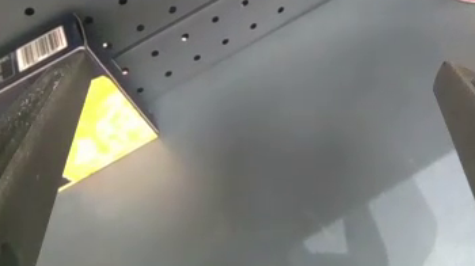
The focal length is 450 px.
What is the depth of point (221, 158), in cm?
30.7
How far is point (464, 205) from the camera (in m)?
0.248
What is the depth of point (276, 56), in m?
0.347
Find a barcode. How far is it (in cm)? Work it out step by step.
Location: (50, 44)
Edge pixels: (16, 62), (64, 36)
Apparent span = sqrt((64 - 16)^2 + (62 - 36)^2) = 55 px
True span ≈ 3.1 cm
Depth = focal length * true span / apparent span = 450 * 3.1 / 55 = 25.4 cm
